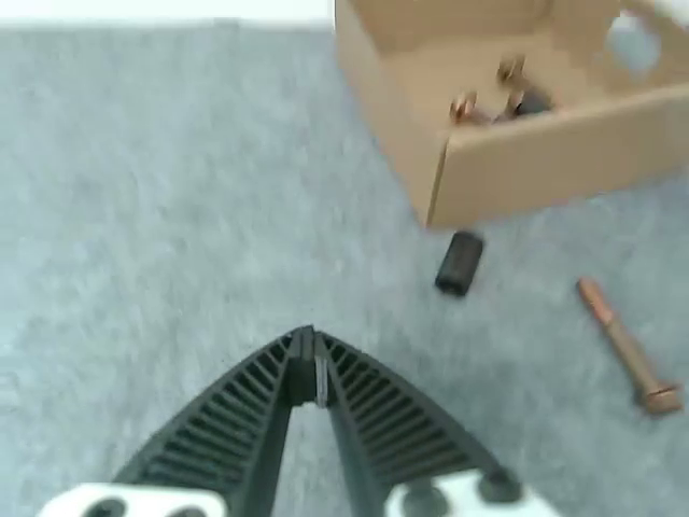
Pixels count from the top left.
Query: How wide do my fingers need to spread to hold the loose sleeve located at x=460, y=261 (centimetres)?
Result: 1.8
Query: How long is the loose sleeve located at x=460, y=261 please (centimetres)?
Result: 3.7
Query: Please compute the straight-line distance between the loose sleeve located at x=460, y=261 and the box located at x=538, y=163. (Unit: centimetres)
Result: 6.8
